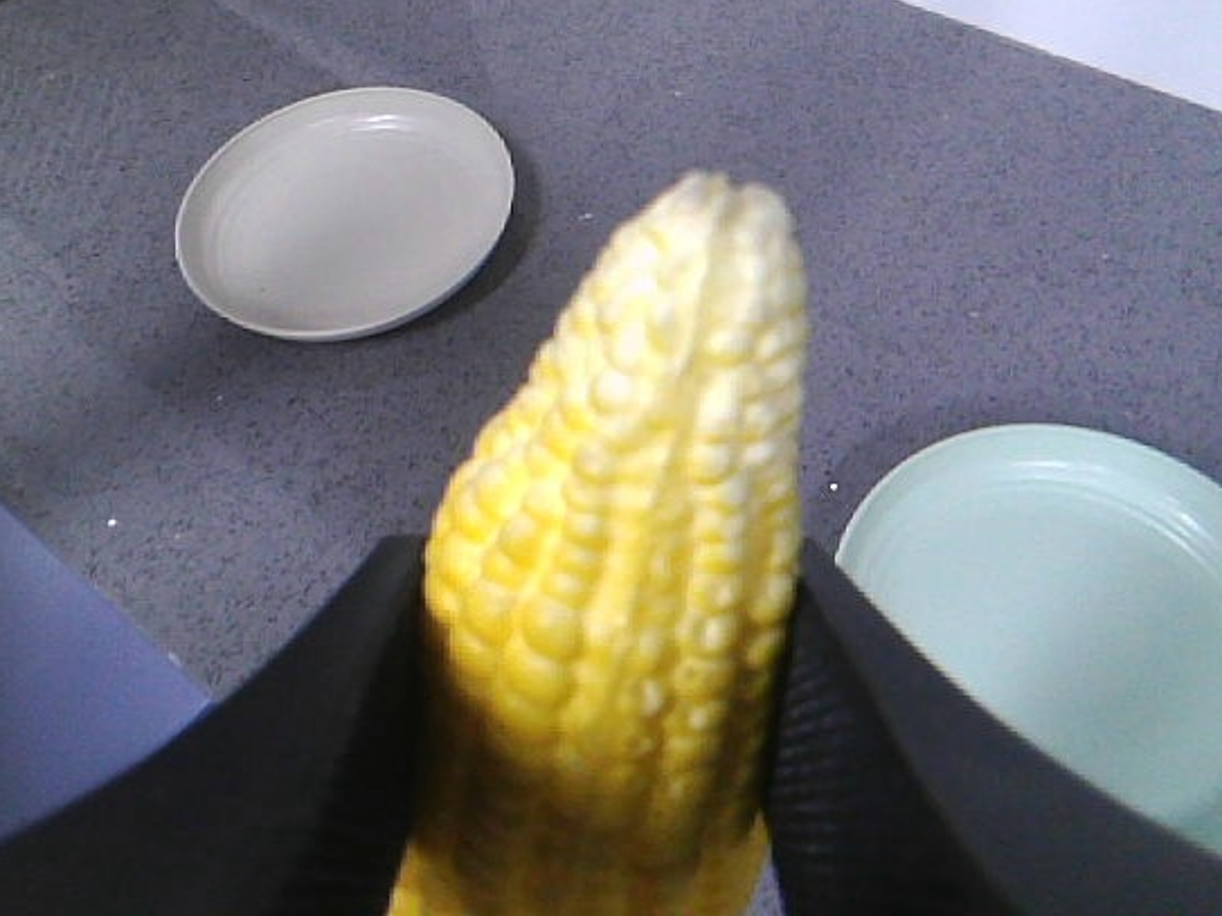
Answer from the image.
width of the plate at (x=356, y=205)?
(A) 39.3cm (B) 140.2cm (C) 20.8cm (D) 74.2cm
C
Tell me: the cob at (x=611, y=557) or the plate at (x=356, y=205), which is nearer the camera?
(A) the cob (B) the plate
A
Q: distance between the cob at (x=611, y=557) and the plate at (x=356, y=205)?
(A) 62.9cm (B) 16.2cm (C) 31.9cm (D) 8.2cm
A
